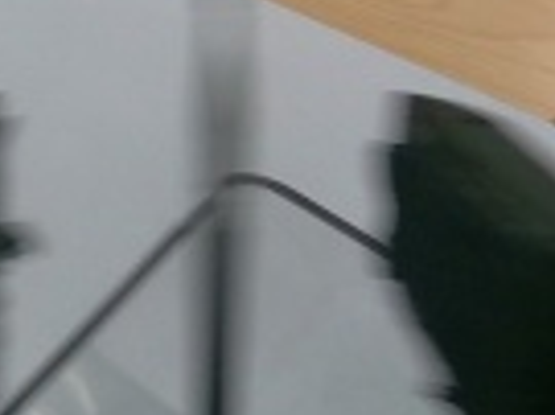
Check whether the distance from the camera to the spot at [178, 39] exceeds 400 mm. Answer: No
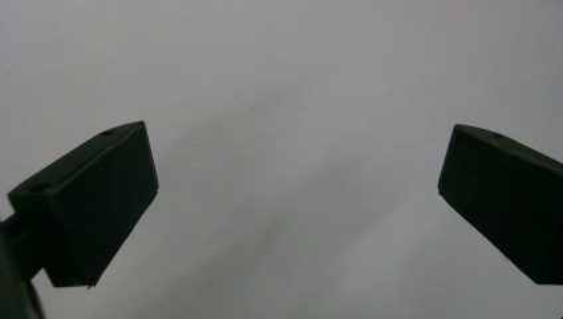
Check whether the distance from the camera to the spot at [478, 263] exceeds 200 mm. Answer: No
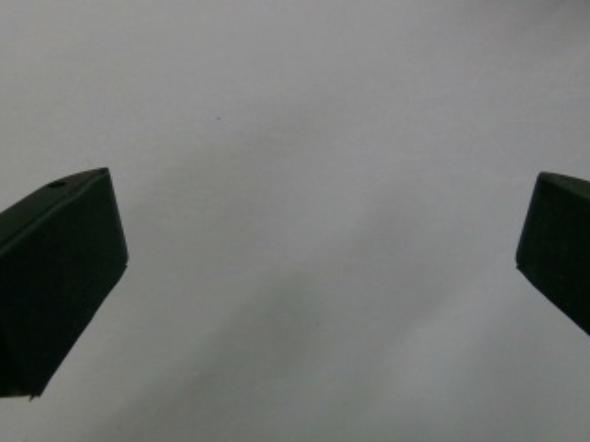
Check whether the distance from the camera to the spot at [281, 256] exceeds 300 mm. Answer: No
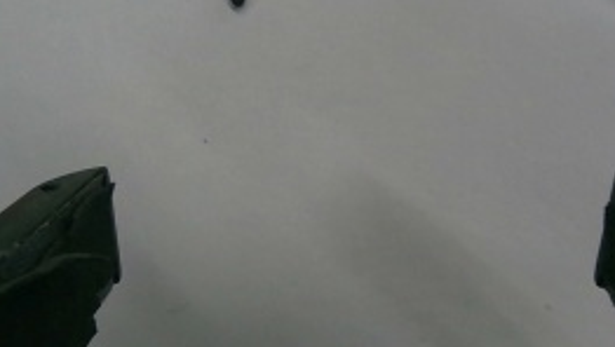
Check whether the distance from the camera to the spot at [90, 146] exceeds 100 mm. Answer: Yes
